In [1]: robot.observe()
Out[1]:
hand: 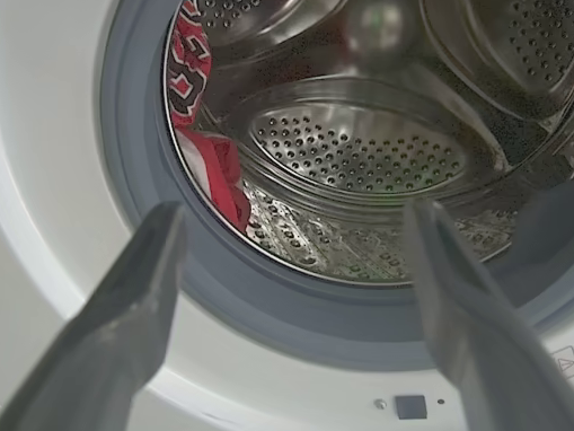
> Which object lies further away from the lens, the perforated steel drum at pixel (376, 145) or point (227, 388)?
The perforated steel drum at pixel (376, 145).
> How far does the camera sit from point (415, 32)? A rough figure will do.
26 in.
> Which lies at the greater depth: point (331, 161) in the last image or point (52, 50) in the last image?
Point (331, 161) in the last image.
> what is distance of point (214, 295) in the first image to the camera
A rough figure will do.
16 in.
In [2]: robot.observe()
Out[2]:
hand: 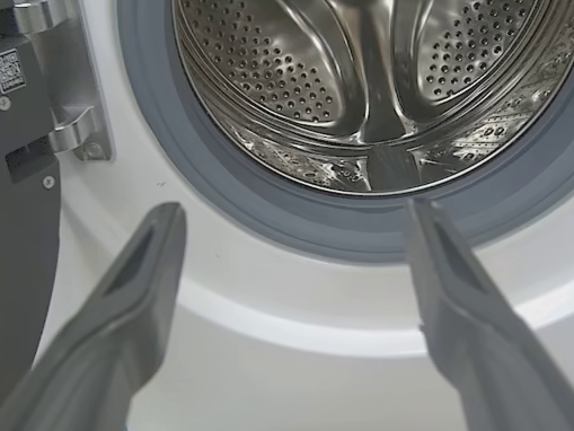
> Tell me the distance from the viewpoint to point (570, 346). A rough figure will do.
17 in.
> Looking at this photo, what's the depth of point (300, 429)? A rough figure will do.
21 in.
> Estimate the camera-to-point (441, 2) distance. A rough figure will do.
27 in.
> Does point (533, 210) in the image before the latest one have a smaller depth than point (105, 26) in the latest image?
Nope.
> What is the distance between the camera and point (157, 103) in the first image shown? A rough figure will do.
16 in.
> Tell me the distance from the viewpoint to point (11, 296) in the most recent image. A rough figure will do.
13 in.
